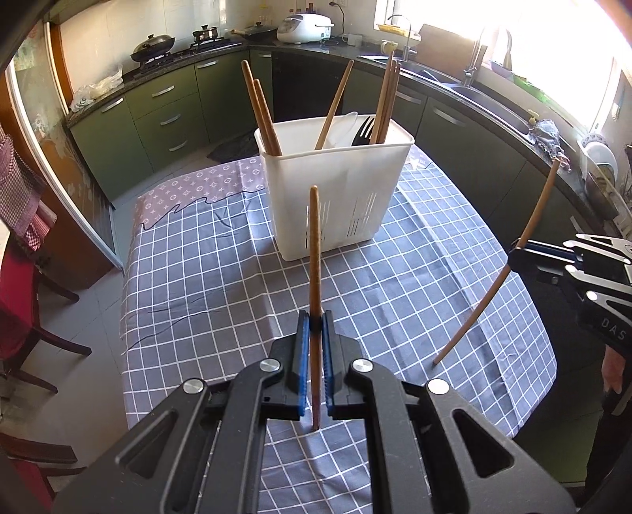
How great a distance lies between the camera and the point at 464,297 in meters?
0.280

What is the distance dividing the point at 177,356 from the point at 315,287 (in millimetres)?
219

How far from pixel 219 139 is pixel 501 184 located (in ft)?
5.877

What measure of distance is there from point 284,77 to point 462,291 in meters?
1.424

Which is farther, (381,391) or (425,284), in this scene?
(425,284)

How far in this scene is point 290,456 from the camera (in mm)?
182

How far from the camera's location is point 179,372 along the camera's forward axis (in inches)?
8.71

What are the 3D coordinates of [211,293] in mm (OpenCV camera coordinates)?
(-125, 43, 277)

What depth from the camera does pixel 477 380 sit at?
8.74 inches

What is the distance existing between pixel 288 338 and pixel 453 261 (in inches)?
12.07

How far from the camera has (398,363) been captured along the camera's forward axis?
240 millimetres

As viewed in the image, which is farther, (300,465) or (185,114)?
(185,114)

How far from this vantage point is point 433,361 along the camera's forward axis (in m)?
0.240

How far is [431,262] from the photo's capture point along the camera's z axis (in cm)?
31.2

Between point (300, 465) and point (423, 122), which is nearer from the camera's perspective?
point (300, 465)

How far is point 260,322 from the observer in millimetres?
261

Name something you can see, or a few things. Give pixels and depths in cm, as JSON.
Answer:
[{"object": "dark chopstick", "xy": [315, 253], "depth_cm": 11.2}]

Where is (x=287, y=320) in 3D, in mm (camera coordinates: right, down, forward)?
(-30, 68, 264)
